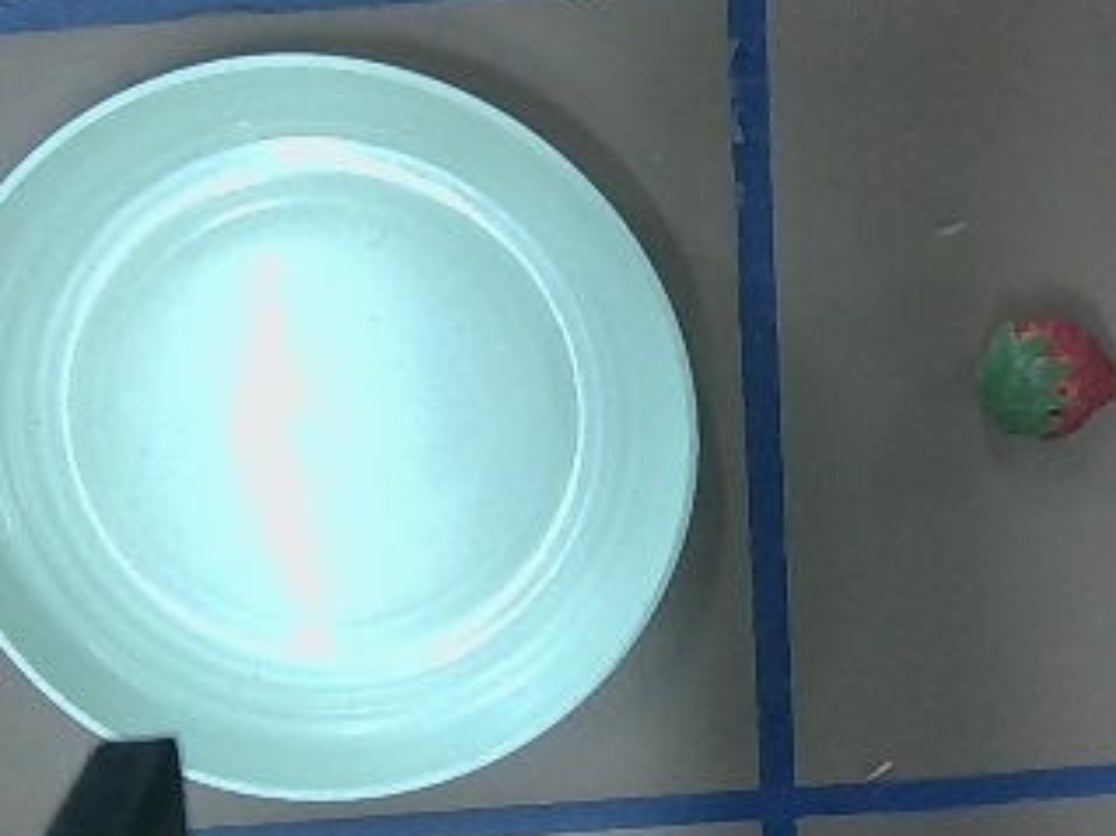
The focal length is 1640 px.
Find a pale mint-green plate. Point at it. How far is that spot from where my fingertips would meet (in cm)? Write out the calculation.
Where the fingertips would meet: pixel (677, 769), depth ≈ 15.9 cm
Pale mint-green plate: pixel (309, 397), depth ≈ 43.2 cm
Forward = object depth - fingertip depth = 43.2 - 15.9 = 27.3 cm
Right of the fingertips ≈ -7.8 cm
Down from the fingertips ≈ -3.2 cm
Straight-line distance = √(forward² + right² + down²) = √(27.3² + (-7.8)² + (-3.2)²) = 28.6 cm
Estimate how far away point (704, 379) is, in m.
0.439
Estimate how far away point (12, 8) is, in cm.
41.4
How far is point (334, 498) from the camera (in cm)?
43.9
